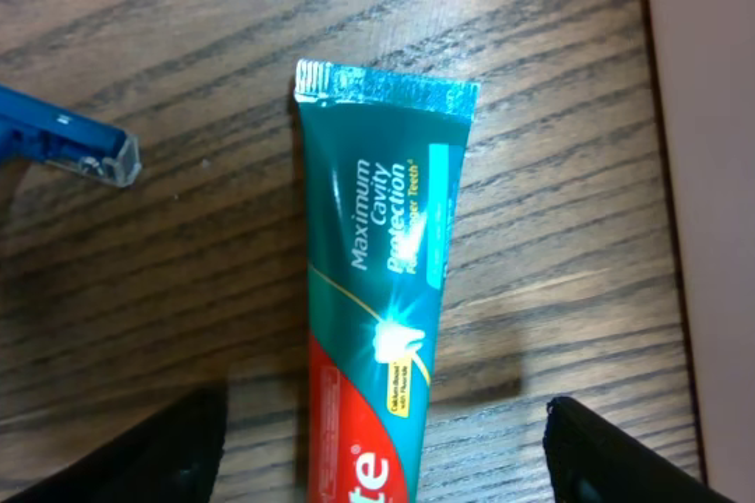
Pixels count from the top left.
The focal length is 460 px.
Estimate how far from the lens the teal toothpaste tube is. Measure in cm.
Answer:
8.5 cm, roughly.
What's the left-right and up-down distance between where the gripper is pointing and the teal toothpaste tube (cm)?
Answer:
Jog 0.1 cm right and 5.7 cm up.
